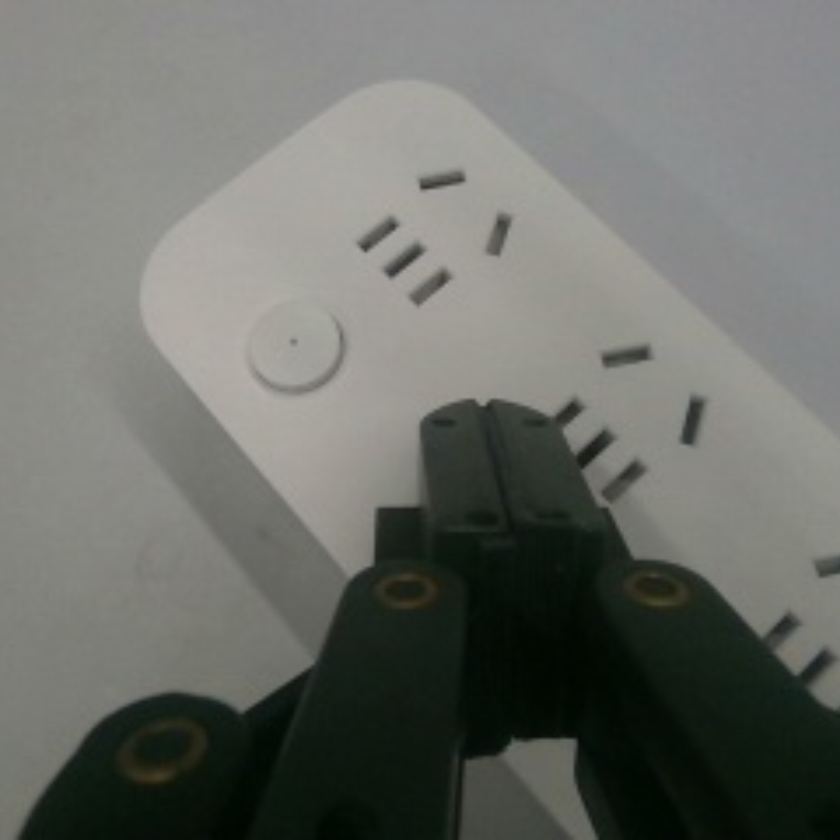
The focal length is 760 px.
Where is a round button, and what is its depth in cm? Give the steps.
Location: (299, 334)
Edges: (250, 346), (341, 346)
Size in pixels = 341 - 250 = 91 px
Real size ≈ 1.4 cm
Distance = focal length * real size / size in pixels = 760 * 1.4 / 91 = 11.7 cm
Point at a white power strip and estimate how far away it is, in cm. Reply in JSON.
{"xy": [390, 281], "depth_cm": 12.0}
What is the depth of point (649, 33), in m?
0.169
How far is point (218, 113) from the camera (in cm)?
16.7
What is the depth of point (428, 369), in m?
0.115
